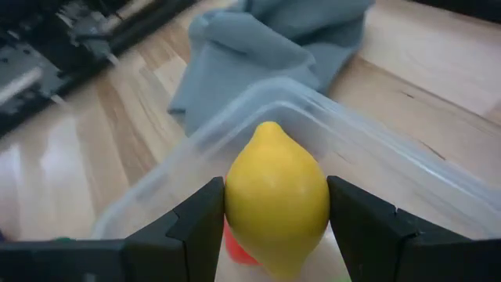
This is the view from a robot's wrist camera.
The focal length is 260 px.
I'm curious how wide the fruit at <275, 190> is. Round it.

4 centimeters

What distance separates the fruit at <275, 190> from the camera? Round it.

9 centimeters

